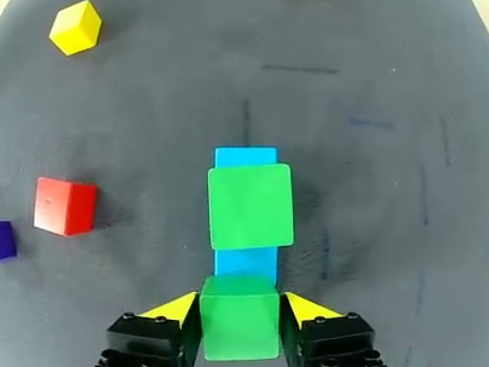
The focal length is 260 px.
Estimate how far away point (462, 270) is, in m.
0.155
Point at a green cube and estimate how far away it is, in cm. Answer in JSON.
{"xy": [251, 196], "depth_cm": 9.0}
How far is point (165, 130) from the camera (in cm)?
14.7
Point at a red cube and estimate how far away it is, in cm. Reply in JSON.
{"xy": [65, 205], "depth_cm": 11.4}
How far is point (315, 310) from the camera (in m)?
0.085
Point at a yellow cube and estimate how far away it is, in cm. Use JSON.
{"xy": [76, 24], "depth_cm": 11.7}
